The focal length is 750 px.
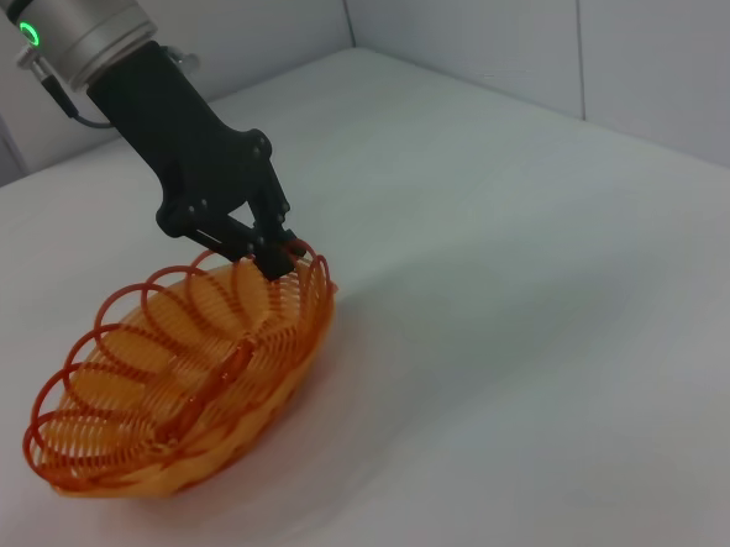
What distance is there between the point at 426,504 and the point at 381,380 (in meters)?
0.085

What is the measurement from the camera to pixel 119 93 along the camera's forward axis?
13.88 inches

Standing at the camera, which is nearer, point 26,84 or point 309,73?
point 26,84

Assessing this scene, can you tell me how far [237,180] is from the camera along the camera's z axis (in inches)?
14.58

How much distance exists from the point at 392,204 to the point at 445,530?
0.288 m

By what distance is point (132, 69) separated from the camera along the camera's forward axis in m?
0.351

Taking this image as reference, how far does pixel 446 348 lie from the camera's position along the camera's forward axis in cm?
40.2

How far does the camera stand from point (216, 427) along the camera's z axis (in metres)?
0.346

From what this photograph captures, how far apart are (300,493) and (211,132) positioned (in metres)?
0.176

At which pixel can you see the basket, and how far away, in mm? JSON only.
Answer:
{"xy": [178, 382], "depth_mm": 407}

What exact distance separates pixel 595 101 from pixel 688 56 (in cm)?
9.8

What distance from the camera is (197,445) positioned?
33.8 cm

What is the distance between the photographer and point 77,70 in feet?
1.143

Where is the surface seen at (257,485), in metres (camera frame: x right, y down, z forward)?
(-0.050, 0.100, 0.353)

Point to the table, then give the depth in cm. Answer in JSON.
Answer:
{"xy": [536, 320], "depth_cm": 40.4}

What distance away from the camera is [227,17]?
80.3cm

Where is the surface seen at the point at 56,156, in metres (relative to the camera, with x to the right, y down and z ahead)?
(-0.318, -0.121, 0.786)

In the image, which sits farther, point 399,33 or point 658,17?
point 399,33

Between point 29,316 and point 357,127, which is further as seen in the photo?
point 357,127
